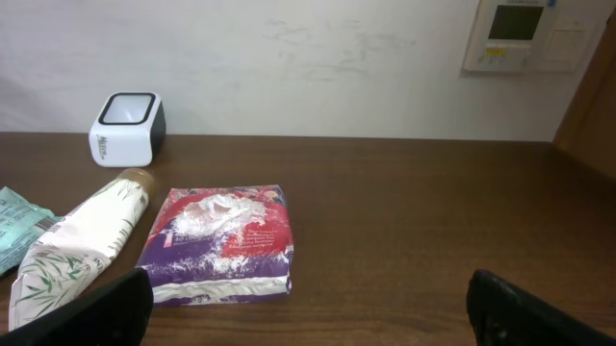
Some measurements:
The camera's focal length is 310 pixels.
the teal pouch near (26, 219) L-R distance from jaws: 0.285 m left
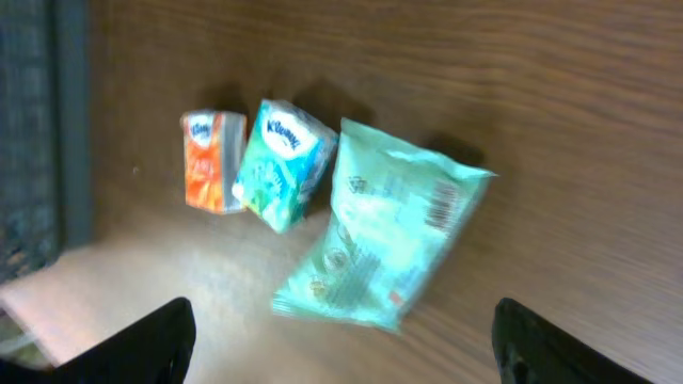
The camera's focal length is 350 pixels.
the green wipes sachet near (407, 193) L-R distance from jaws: 0.033 m right
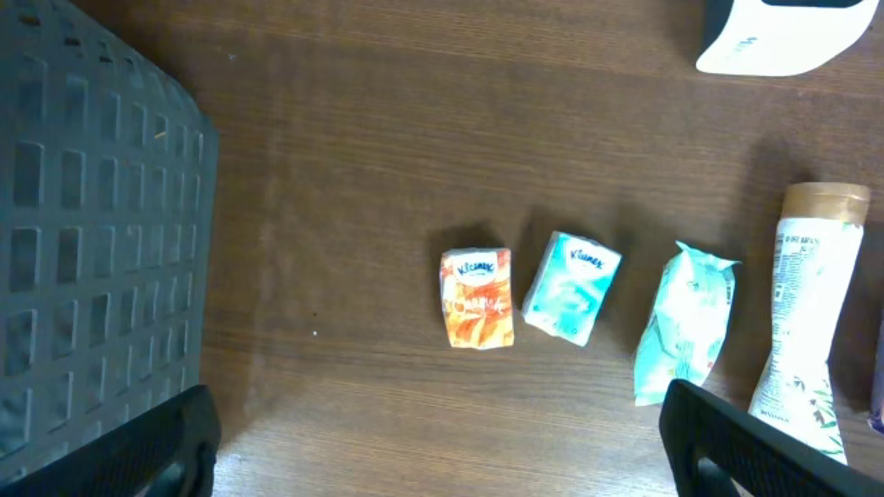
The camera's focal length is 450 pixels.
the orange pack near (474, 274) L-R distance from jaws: 0.024 m right
